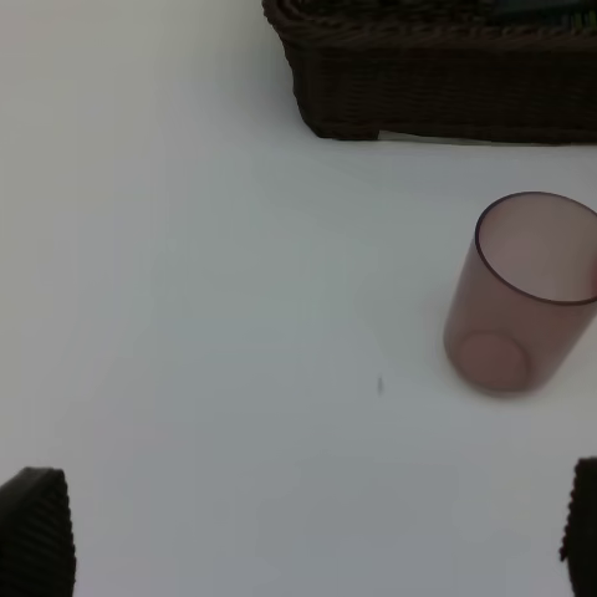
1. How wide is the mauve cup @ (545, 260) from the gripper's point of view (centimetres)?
around 6.8 cm
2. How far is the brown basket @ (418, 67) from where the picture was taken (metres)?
around 0.488 m
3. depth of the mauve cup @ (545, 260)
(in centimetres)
around 41.2 cm
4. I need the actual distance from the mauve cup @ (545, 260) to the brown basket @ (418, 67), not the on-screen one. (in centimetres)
around 15.8 cm
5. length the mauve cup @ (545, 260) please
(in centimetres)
around 11.4 cm
